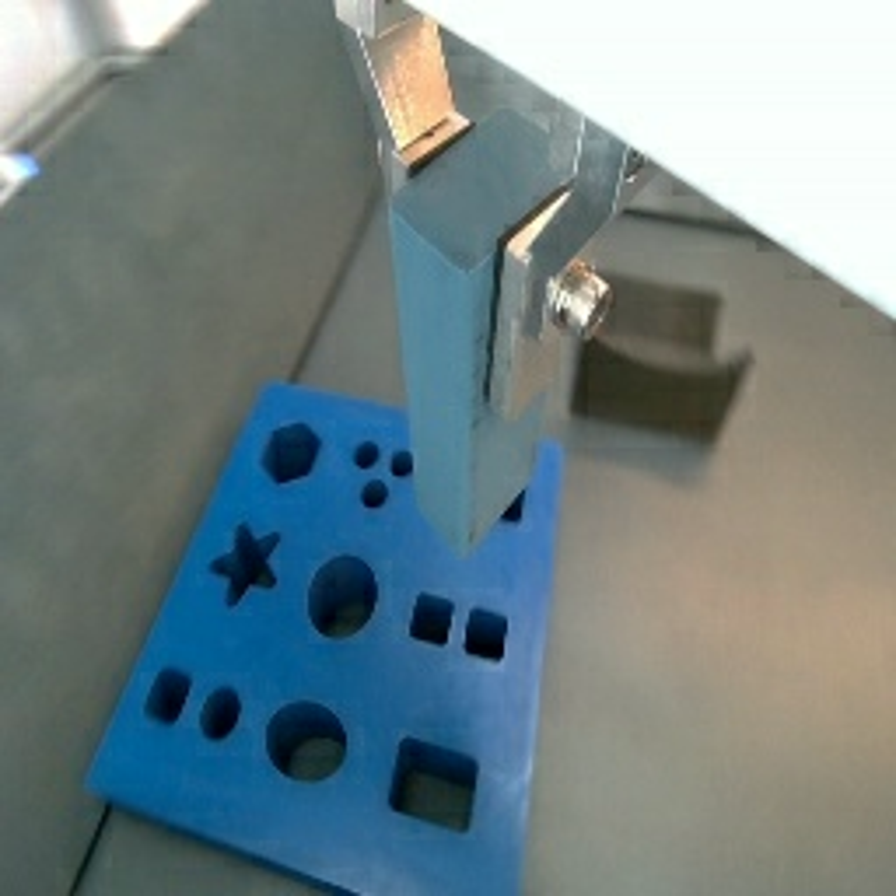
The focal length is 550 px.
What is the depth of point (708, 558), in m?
0.395
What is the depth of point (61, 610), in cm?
32.5
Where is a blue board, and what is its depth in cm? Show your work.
Pixel: (323, 687)
Endpoints: (165, 603), (537, 688)
Size in the image = √((537 − 165)² + (688 − 603)²) = 382 px
True size ≈ 22.6 cm
Depth = focal length × true size / size in the image = 550 × 22.6 / 382 = 32.5 cm
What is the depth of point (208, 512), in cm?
36.7
